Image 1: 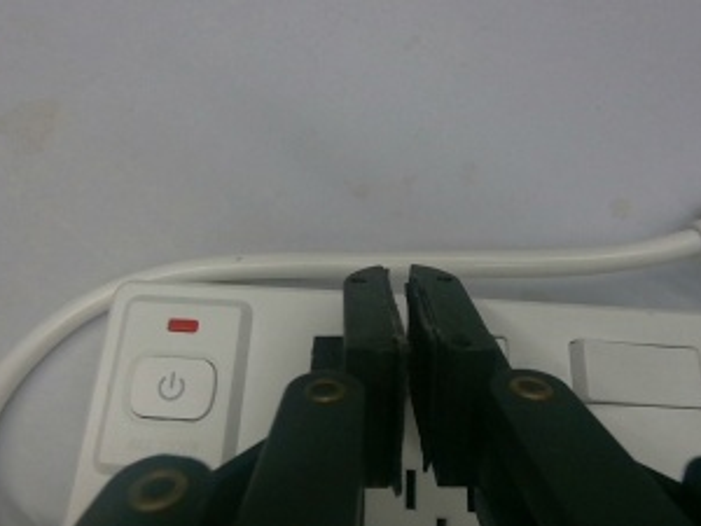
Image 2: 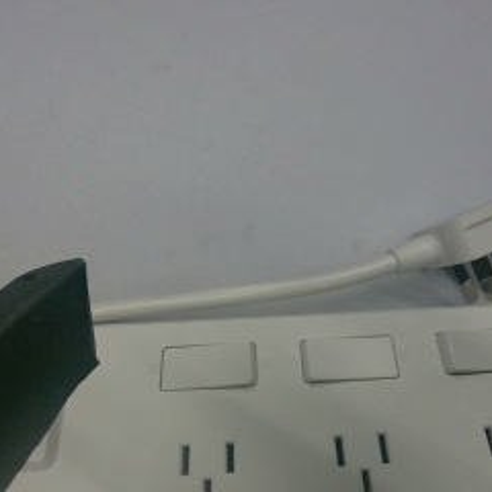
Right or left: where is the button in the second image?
right
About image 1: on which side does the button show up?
left
